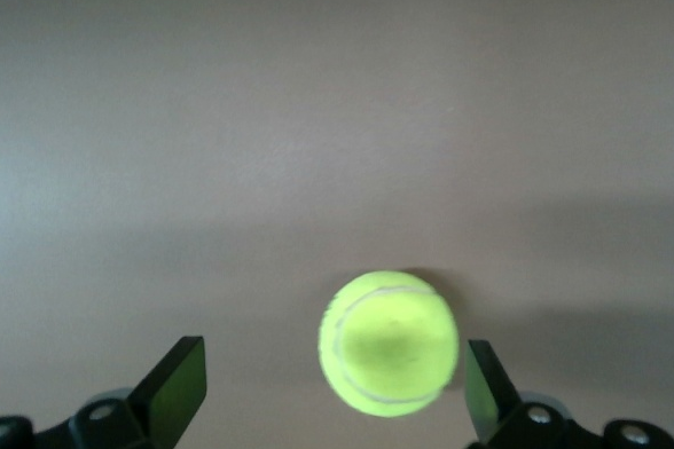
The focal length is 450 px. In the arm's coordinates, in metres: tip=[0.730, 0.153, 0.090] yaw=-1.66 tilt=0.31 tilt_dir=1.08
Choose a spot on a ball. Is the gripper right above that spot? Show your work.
Ball: at (389, 343)
Where the gripper would land: (373, 315)
Gap right in the image ≈ 0.008 m
Gap up in the image ≈ -0.011 m
Image right, in the arm's axes = (cos(yaw), sin(yaw)) = (cos(-1.66), sin(-1.66)) = (-0.089, -0.996)
Image up, in the arm's axes = (-sin(yaw), cos(yaw)) = (0.996, -0.089)
Move = gap right × image right + gap up × image up = 0.008 × (-0.089, -0.996) + (-0.011) × (0.996, -0.089) = (-0.012, -0.007) m
Goal = tip + move = (0.730, 0.153) + (-0.012, -0.007) = (0.718, 0.146) m
Distance to move = √((-0.012)² + (-0.007)²) = 0.014 m
Lined up (within 0.02 m)? 0.014 < 0.02, so yes
